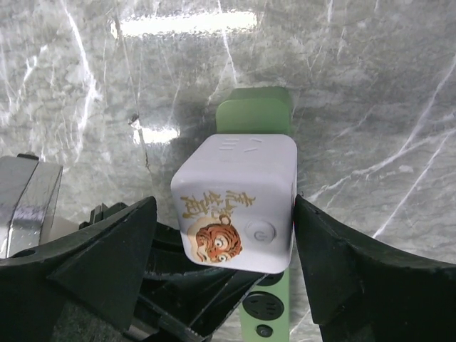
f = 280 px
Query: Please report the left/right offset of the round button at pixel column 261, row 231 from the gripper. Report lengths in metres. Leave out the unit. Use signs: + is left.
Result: -0.02
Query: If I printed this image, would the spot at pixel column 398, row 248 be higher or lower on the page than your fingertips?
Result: lower
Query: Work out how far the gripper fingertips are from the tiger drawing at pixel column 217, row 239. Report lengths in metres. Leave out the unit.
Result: 0.02
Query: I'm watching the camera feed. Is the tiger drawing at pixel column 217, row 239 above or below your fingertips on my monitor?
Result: below
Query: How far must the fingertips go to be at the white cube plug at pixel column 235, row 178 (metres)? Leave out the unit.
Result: 0.03
